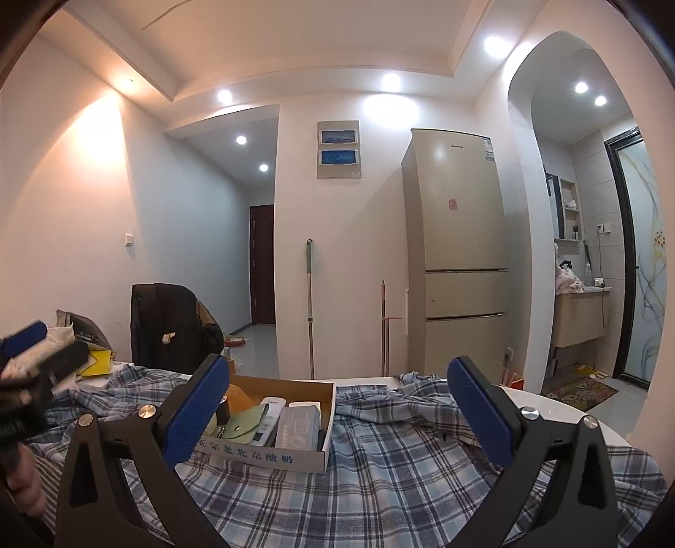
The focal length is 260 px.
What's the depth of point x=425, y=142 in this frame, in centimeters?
Point x=425, y=142 is at a depth of 125.6 centimeters.
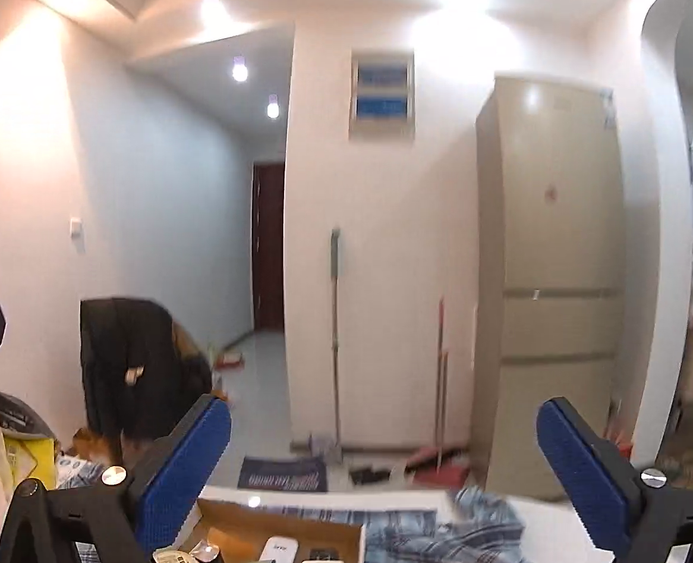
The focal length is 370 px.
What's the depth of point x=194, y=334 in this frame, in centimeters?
Point x=194, y=334 is at a depth of 317.1 centimeters.
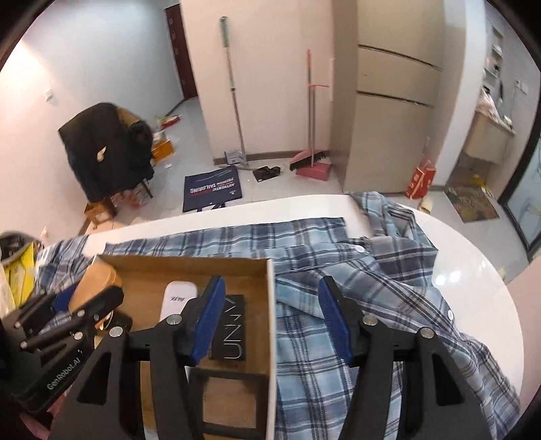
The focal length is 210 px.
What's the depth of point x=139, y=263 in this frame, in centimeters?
Point x=139, y=263 is at a depth of 21.7 centimeters.
